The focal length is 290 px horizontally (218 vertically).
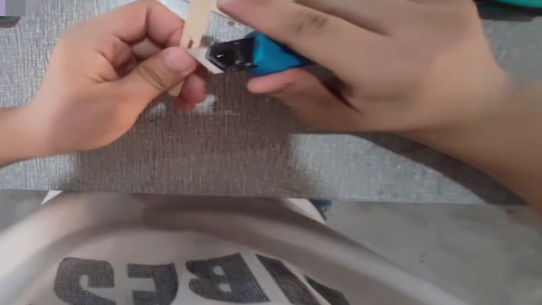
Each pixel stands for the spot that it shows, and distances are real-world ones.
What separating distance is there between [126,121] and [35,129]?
5.4 cm

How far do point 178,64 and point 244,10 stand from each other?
0.045 meters

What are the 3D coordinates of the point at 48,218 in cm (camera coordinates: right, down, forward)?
(-15.5, 7.6, 19.2)

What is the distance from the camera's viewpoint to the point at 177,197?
0.998 ft

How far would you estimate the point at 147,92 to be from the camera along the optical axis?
0.136 m

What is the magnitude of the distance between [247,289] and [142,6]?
0.697 feet

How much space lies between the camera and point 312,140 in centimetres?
26.8

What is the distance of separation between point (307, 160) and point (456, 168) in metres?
0.102

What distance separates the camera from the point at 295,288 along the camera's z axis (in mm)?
215

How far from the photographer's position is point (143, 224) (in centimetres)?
25.9

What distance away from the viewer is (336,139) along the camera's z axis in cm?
27.4

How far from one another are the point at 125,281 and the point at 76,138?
0.459 feet

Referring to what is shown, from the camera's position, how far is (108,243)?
217 millimetres

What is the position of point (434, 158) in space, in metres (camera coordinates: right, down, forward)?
(0.104, 0.001, 0.307)

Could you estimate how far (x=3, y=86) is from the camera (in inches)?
6.35

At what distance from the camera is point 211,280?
207 millimetres

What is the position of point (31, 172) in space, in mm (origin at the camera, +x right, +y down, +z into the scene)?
(-182, 32, 197)
